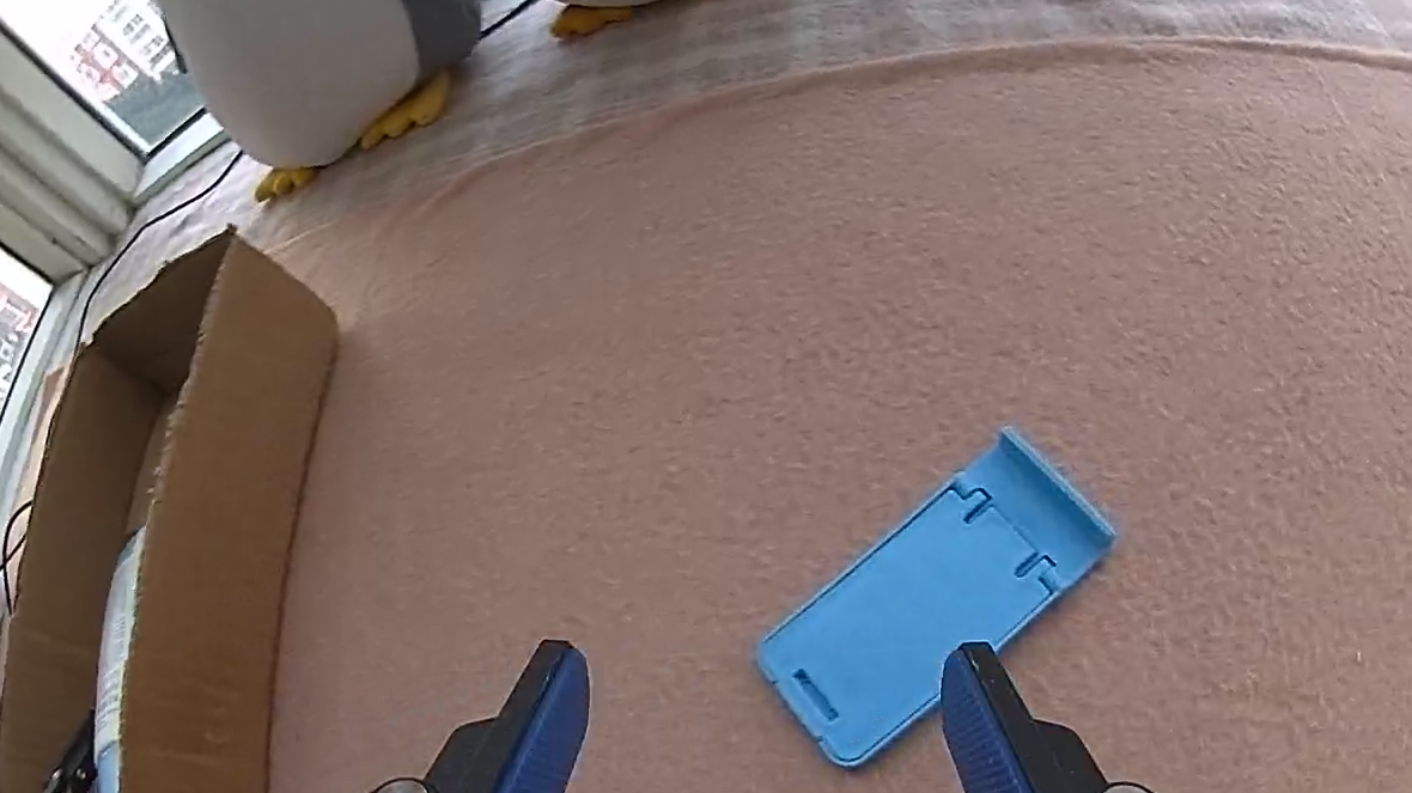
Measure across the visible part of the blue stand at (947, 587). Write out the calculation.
Physical size ≈ 7.8 cm
Opposite edges: (796, 718), (1070, 482)
Size in pixels = √((1070 − 796)² + (718 − 482)²) = 362 px
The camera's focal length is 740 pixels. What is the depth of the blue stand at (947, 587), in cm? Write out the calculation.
Depth = focal length × physical size / size in pixels = 740 × 7.8 / 362 = 15.9 cm
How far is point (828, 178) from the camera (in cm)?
21.4
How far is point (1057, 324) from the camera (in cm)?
17.4
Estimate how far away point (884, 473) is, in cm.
17.3
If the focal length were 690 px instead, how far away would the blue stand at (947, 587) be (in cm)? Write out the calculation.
Depth = focal length × physical size / size in pixels = 690 × 7.8 / 362 = 14.9 cm
